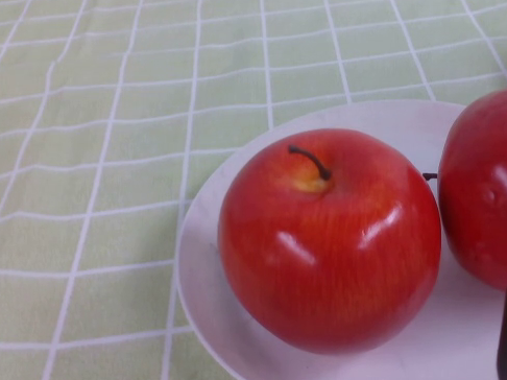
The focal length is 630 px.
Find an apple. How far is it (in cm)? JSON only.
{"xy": [331, 223], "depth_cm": 20.1}
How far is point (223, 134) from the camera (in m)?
0.36
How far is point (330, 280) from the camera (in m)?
0.20
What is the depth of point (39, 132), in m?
0.38
